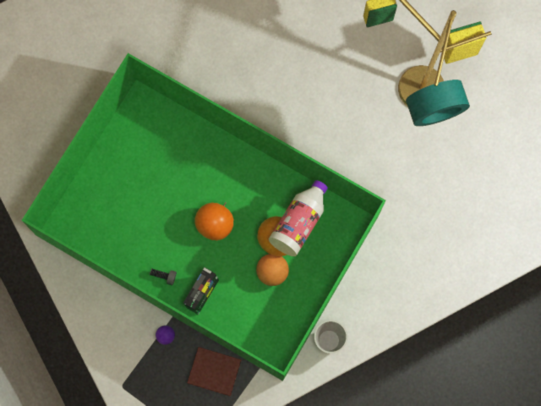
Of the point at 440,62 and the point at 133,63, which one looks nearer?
the point at 440,62

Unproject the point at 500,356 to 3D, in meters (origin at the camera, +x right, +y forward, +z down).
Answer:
(0.629, 3.641, 0.421)

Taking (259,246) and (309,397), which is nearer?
(259,246)

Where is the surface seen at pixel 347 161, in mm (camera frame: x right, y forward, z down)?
(164, 2819, -89)

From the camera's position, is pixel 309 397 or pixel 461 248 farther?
pixel 309 397

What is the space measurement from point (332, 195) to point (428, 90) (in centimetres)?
47.9

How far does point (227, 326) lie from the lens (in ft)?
9.004

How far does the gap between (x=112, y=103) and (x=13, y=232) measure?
1.050 metres

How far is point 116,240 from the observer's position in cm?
277.8

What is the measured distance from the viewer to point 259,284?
2763 millimetres

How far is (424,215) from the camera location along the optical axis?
9.179 feet

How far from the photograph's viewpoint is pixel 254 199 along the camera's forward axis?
9.181ft

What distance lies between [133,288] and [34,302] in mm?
1112

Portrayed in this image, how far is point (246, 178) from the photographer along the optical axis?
2.807 m

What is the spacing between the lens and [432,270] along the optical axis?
277.5cm

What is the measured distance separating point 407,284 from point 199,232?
1.471ft

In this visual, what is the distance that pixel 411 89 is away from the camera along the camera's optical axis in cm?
283.8

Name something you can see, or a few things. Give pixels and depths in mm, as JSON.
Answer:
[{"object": "sponge", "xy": [467, 47], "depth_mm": 2621}, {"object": "box", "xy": [214, 371], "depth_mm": 2700}]
